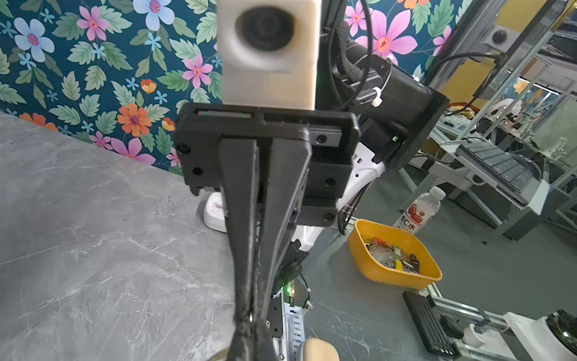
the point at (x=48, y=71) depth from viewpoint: 61 cm
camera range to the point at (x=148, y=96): 67 cm
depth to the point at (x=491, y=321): 83 cm
